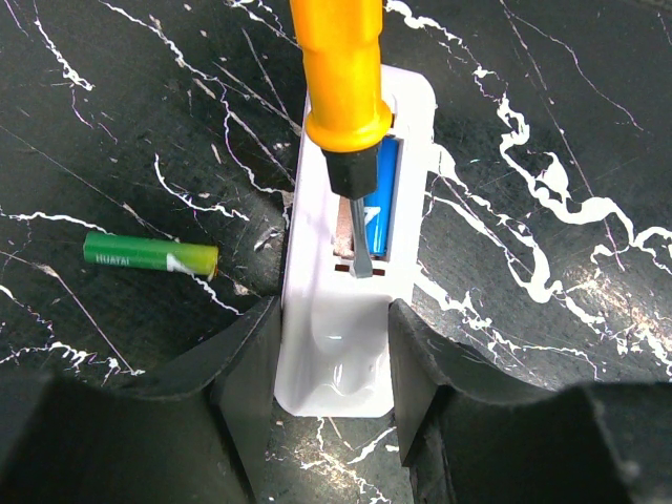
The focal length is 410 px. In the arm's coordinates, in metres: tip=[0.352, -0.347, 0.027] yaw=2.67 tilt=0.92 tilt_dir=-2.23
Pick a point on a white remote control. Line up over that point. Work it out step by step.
White remote control: pixel (352, 263)
Spot straight below the gripper: (332, 308)
Gap right in the image ≈ 0.006 m
Gap up in the image ≈ 0.017 m
Image right, in the arm's axes = (cos(yaw), sin(yaw)) = (cos(2.67), sin(2.67)) = (-0.891, 0.454)
Image up, in the arm's axes = (-sin(yaw), cos(yaw)) = (-0.454, -0.891)
Move = gap right × image right + gap up × image up = 0.006 × (-0.891, 0.454) + 0.017 × (-0.454, -0.891) = (-0.013, -0.012) m
Goal = tip + move = (0.352, -0.347) + (-0.013, -0.012) = (0.339, -0.359) m
Distance to move = √((-0.013)² + (-0.012)²) = 0.018 m
Lined up before the move (within 0.02 m)? 0.018 < 0.02, so yes
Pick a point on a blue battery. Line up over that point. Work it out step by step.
Blue battery: pixel (386, 201)
Spot straight below the gripper: (332, 308)
Gap right in the image ≈ 0.019 m
Gap up in the image ≈ 0.040 m
Image right, in the arm's axes = (cos(yaw), sin(yaw)) = (cos(2.67), sin(2.67)) = (-0.891, 0.454)
Image up, in the arm's axes = (-sin(yaw), cos(yaw)) = (-0.454, -0.891)
Move = gap right × image right + gap up × image up = 0.019 × (-0.891, 0.454) + 0.040 × (-0.454, -0.891) = (-0.035, -0.027) m
Goal = tip + move = (0.352, -0.347) + (-0.035, -0.027) = (0.317, -0.374) m
Distance to move = √((-0.035)² + (-0.027)²) = 0.044 m
Lined up before the move (within 0.02 m)? 0.044 ≥ 0.02, so no
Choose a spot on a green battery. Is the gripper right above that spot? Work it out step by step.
Green battery: pixel (151, 255)
Spot straight below the gripper: (332, 308)
Gap right in the image ≈ -0.063 m
Gap up in the image ≈ 0.017 m
Image right, in the arm's axes = (cos(yaw), sin(yaw)) = (cos(2.67), sin(2.67)) = (-0.891, 0.454)
Image up, in the arm's axes = (-sin(yaw), cos(yaw)) = (-0.454, -0.891)
Move = gap right × image right + gap up × image up = -0.063 × (-0.891, 0.454) + 0.017 × (-0.454, -0.891) = (0.048, -0.044) m
Goal = tip + move = (0.352, -0.347) + (0.048, -0.044) = (0.400, -0.391) m
Distance to move = √(0.048² + (-0.044)²) = 0.065 m
Lined up (within 0.02 m)? 0.065 ≥ 0.02, so no
